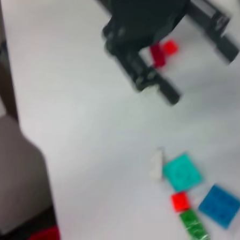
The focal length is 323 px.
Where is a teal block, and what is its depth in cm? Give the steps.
Position in the image: (182, 172)
Endpoints: (172, 160), (191, 187)
Apparent size = sqrt((191 - 172)**2 + (187 - 160)**2) = 33 px
Real size ~ 3.5 cm
Distance from the camera = focal length * real size / apparent size = 323 * 3.5 / 33 = 34.3 cm
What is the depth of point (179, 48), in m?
0.430
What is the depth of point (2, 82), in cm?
77.6
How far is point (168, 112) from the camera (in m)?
0.385
